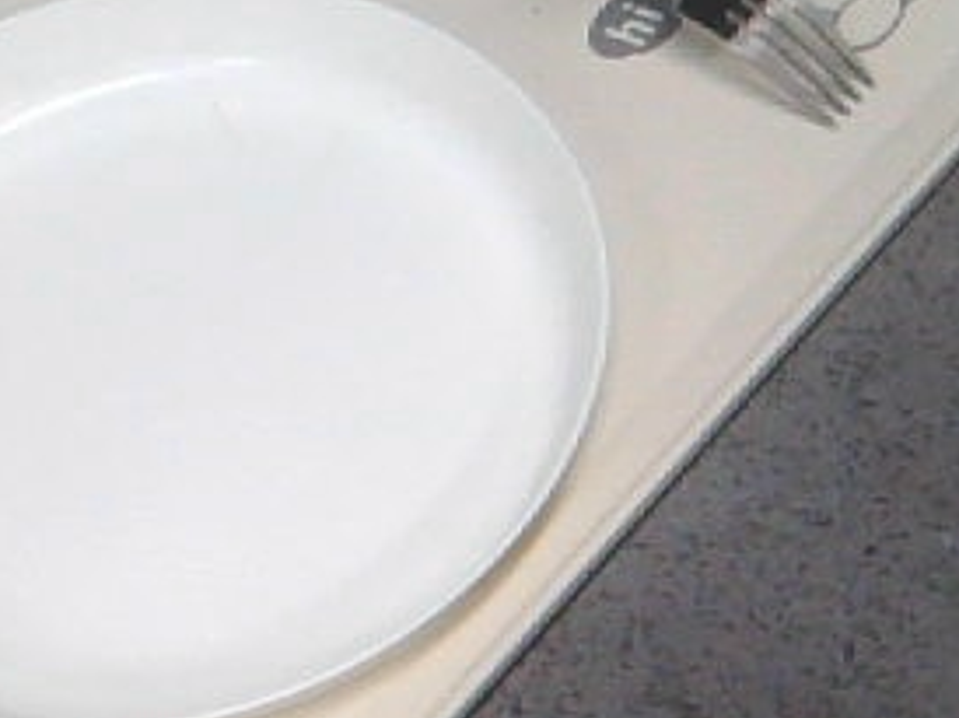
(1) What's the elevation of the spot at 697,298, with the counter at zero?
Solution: 0.0 inches
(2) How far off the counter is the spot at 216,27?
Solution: 0.6 inches
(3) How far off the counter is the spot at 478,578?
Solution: 0.6 inches
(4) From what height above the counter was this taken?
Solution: 11.3 inches
